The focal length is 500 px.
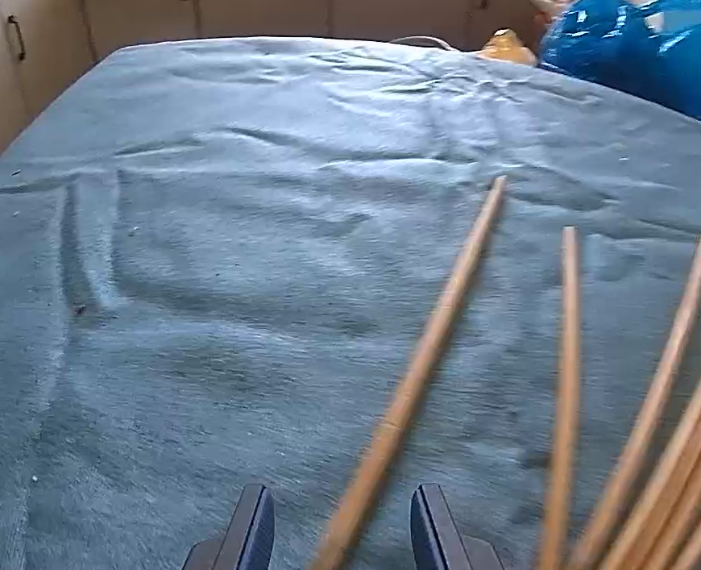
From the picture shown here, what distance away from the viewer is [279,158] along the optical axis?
25.9 centimetres

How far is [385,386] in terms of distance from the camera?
16.5cm

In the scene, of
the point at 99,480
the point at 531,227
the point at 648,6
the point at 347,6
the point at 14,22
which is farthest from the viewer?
the point at 347,6

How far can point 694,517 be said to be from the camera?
13.0 centimetres

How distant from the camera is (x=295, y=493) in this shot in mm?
137

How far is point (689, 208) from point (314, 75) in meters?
0.274

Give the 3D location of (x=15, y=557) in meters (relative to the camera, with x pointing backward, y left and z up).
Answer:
(-0.111, 0.106, -0.080)

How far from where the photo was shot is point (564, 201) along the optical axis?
9.92 inches

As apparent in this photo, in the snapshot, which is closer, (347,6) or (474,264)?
(474,264)

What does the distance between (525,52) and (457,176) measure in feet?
1.987

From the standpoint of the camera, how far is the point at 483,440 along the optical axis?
0.152m

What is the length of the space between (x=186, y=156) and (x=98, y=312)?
11.4 centimetres

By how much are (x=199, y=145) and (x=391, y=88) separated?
0.143m

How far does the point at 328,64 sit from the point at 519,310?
25.7 cm

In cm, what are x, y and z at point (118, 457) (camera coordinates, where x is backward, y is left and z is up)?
(-13.9, 7.5, -5.3)

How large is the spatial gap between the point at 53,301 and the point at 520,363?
19.1 centimetres

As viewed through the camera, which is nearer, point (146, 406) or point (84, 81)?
point (146, 406)

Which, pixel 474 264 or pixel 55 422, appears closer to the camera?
pixel 55 422

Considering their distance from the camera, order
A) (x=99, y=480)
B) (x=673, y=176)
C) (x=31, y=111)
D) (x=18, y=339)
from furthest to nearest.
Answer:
(x=31, y=111) → (x=673, y=176) → (x=18, y=339) → (x=99, y=480)

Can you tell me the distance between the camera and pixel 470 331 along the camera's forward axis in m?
0.184

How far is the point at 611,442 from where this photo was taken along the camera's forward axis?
0.504 ft

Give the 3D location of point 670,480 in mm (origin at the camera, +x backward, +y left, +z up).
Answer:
(-139, -115, -64)

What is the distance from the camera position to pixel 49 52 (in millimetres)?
1048
